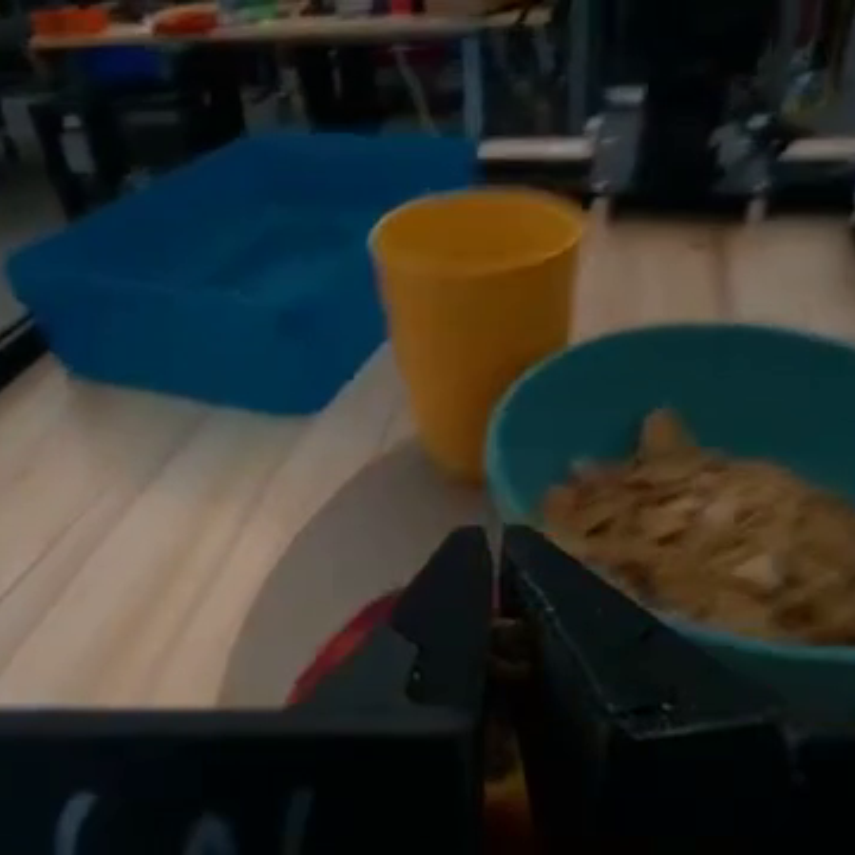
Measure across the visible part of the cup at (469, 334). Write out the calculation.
Physical size: about 6.8 cm
Edge pixels: (396, 351), (572, 311)
Apparent size = sqrt((572 - 396)^2 + (351 - 311)^2) = 180 px
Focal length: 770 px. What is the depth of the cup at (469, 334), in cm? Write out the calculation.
Distance = focal length * physical size / apparent size = 770 * 6.8 / 180 = 29.1 cm
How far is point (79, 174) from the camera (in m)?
2.876
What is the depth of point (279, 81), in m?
3.767
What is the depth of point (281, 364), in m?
0.360
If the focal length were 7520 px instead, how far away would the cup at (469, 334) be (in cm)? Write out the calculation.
Distance = focal length * physical size / apparent size = 7520 * 6.8 / 180 = 284.1 cm
